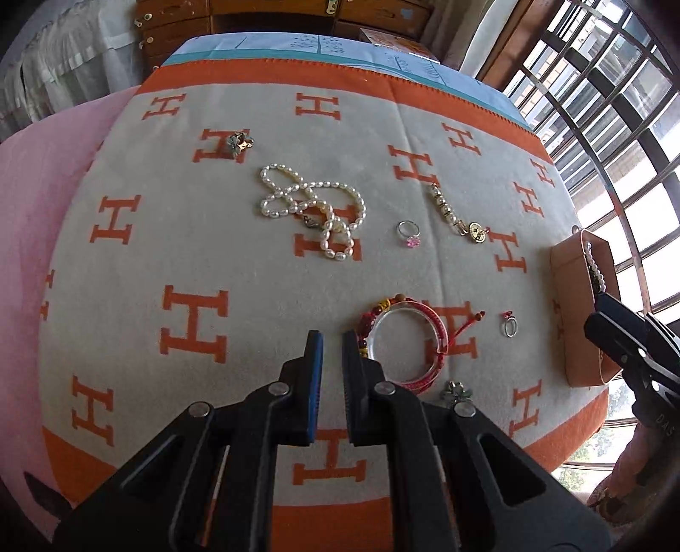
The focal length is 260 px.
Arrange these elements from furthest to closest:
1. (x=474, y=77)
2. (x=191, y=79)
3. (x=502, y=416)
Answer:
(x=474, y=77), (x=191, y=79), (x=502, y=416)

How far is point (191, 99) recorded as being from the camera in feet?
0.692

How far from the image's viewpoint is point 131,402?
114 mm

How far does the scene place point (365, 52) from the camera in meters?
0.316

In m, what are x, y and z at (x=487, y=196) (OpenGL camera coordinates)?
(0.160, 0.073, -0.231)

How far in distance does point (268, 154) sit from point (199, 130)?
79mm

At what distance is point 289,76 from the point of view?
247 millimetres

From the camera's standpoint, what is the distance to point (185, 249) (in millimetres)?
157

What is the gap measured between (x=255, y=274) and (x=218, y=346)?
0.167 feet

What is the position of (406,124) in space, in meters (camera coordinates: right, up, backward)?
(0.080, 0.155, -0.246)

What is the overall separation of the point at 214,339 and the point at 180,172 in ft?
0.447

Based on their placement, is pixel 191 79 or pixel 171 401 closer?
pixel 171 401

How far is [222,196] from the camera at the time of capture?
6.92 inches

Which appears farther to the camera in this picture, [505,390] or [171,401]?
[505,390]

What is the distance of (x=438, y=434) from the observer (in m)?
0.062

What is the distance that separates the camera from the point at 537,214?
0.246m

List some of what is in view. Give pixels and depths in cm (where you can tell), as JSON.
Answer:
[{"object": "star-shaped brooch", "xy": [239, 142], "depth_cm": 18.7}, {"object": "red bangle", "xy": [408, 340]}, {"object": "silver ring", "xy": [509, 326]}, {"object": "pearl necklace", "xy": [329, 212]}, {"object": "small flower brooch", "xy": [457, 392], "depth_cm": 15.5}, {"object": "gold pendant chain", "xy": [446, 210]}]

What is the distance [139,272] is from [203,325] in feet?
0.208
